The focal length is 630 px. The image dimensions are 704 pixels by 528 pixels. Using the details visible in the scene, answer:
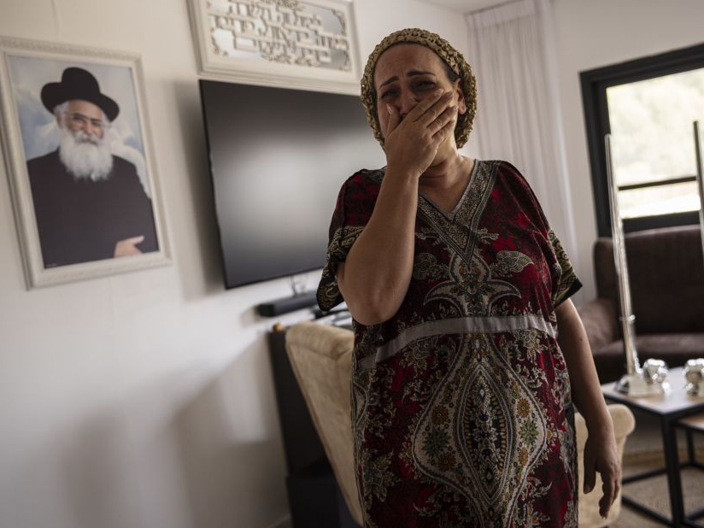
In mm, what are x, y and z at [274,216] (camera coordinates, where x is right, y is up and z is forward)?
(-339, 208, 2753)

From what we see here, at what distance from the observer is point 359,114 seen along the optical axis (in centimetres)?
320

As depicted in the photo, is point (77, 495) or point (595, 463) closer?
point (595, 463)

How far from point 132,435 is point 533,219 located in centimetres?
180

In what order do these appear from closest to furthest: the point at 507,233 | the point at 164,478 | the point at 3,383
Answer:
1. the point at 507,233
2. the point at 3,383
3. the point at 164,478

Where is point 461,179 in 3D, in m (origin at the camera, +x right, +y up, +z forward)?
(0.18, 0.14, 1.02)

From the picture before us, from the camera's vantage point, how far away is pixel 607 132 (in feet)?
13.8

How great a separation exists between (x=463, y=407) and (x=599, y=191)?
3.73m

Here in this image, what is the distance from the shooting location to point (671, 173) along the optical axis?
13.1 ft

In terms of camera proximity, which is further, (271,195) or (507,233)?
(271,195)

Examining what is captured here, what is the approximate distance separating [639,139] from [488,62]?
1124mm

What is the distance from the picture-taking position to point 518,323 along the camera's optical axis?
35.9 inches

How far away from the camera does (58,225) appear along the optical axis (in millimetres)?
2088

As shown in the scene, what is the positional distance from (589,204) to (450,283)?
3.66 metres

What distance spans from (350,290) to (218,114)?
1902 mm

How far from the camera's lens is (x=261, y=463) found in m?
2.71

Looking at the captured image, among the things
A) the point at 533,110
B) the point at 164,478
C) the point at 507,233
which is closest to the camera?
the point at 507,233

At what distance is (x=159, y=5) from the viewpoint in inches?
97.0

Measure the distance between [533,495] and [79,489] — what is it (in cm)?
172

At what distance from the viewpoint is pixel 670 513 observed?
7.77 feet

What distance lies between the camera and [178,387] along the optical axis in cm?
245

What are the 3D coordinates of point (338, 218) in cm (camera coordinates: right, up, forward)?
(-2, 7, 94)
